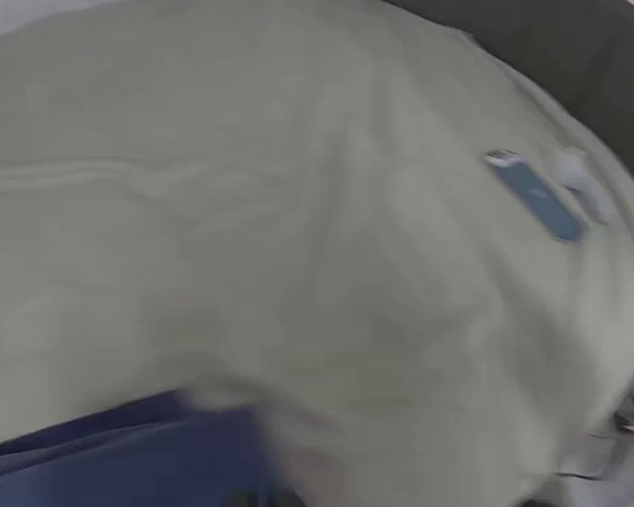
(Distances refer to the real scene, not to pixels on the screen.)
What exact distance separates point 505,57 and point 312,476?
0.78 meters

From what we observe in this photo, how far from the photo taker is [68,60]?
0.48 meters

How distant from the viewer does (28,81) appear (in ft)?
1.45

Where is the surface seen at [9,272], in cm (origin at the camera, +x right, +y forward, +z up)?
(-26.1, 25.3, -0.5)

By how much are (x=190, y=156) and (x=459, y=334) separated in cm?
28.5

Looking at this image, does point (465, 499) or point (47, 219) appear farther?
point (47, 219)

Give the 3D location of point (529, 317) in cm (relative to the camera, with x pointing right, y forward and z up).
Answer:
(18.5, 29.5, -4.7)

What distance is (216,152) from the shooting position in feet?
1.17

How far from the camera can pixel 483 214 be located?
0.36m

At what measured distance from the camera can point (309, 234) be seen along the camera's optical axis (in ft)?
1.02

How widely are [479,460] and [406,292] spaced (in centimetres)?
13.6

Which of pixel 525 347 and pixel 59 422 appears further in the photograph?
pixel 525 347

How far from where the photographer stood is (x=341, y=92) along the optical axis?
0.45 meters

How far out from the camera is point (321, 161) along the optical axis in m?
0.37

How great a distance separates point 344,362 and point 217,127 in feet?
0.89

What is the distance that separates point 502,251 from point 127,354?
330 mm

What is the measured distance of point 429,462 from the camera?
219mm

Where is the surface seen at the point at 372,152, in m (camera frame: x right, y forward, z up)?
(0.058, 0.385, 0.105)

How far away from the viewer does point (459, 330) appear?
278mm

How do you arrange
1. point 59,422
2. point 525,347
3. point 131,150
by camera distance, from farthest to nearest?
point 131,150
point 525,347
point 59,422

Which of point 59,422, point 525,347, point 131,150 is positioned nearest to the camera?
point 59,422

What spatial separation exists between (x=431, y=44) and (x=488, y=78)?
121mm

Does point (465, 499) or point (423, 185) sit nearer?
point (465, 499)
